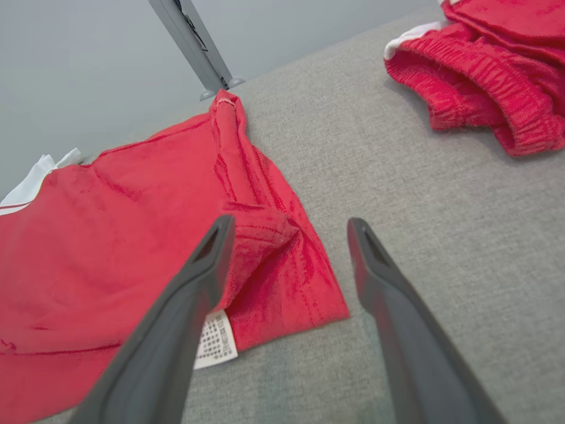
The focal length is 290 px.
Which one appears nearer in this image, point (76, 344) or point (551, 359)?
point (551, 359)

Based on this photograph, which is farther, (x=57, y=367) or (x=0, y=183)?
(x=0, y=183)

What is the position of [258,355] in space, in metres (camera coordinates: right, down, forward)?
(-0.012, 0.070, 0.142)

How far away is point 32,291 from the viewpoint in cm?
21.7

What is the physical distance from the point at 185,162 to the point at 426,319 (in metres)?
0.230

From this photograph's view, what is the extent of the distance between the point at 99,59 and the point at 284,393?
2.177 ft

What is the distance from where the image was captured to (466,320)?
12.0 cm

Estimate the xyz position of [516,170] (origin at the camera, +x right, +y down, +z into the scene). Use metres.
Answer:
(0.126, -0.022, 0.148)

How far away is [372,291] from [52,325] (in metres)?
0.210

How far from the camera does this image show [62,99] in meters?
0.603

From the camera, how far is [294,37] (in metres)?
0.545

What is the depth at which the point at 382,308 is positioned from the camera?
0.249ft

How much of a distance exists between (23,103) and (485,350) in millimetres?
846

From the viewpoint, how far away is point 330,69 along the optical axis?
277 millimetres

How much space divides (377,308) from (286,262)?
8.4cm

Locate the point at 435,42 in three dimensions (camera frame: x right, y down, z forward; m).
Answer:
(0.096, -0.107, 0.175)

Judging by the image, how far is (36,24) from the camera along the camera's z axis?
1.625ft

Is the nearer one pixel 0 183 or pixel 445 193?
pixel 445 193

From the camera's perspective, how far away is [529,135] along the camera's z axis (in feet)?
0.444

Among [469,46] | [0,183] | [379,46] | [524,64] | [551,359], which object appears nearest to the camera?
[551,359]

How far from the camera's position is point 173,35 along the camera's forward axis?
0.533 meters

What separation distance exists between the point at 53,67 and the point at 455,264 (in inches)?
29.15

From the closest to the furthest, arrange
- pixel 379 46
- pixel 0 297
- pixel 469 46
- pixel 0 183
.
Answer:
pixel 469 46 → pixel 0 297 → pixel 379 46 → pixel 0 183
